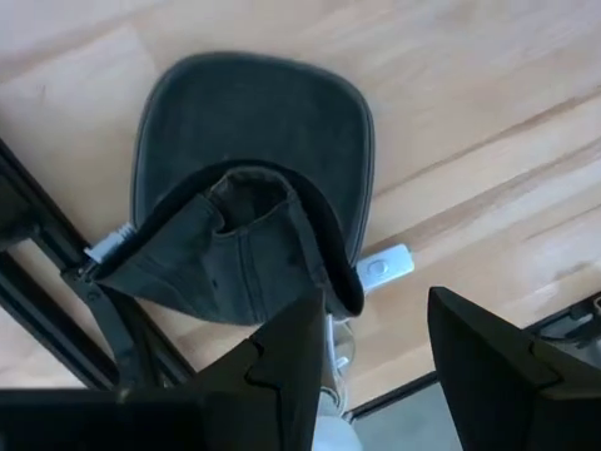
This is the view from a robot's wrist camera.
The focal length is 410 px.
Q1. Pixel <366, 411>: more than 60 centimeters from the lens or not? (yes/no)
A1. no

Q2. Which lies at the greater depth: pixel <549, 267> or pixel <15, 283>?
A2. pixel <549, 267>

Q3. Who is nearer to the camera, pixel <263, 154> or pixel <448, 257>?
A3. pixel <263, 154>

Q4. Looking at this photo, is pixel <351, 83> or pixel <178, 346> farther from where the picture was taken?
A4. pixel <178, 346>

